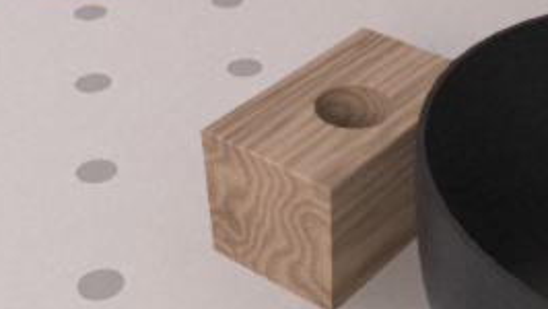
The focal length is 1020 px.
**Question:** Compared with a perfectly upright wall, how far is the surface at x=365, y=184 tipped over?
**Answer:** 0°.

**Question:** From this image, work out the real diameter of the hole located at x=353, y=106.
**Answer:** 2 centimetres.

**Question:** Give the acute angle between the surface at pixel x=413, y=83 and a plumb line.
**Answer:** 90°.

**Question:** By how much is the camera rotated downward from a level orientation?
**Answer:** 35°.

